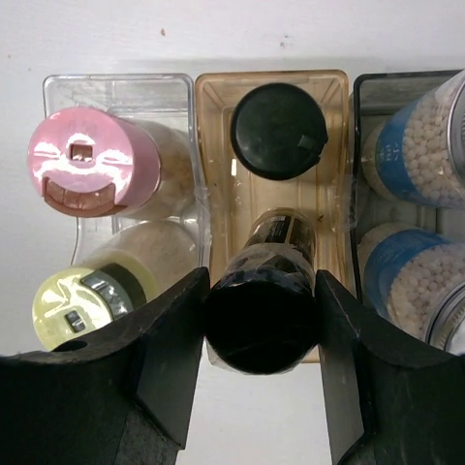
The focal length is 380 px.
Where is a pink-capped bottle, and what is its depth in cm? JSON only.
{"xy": [98, 164], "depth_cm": 15.7}
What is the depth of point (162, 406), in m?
0.09
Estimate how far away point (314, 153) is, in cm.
16.0
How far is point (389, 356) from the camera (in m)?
0.07
